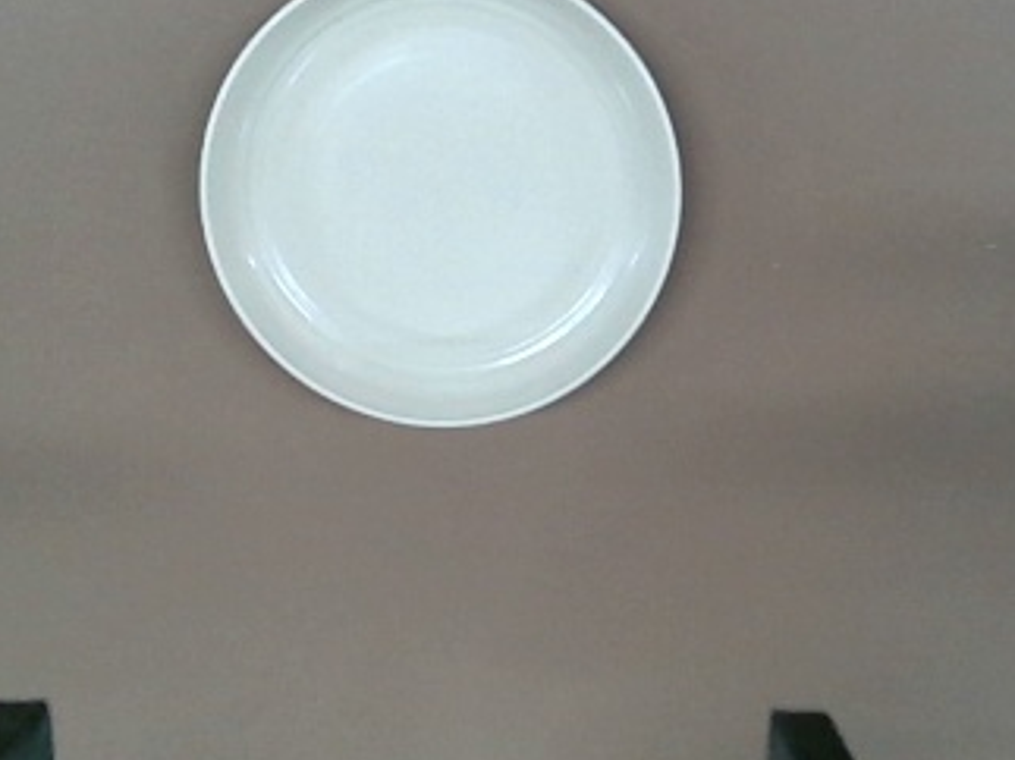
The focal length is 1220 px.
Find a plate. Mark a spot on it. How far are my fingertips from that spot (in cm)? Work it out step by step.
Where the fingertips would meet: at (421, 736), depth ≈ 16.4 cm
Plate: at (441, 171), depth ≈ 51.8 cm
Forward = object depth - fingertip depth = 51.8 - 16.4 = 35.4 cm
Right of the fingertips ≈ -1.5 cm
Down from the fingertips ≈ -11.2 cm
Distance = √(forward² + right² + down²) = √(35.4² + (-1.5)² + (-11.2)²) = 37.2 cm
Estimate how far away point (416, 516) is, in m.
0.56
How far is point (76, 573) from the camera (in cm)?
58.0
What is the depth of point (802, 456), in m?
0.55
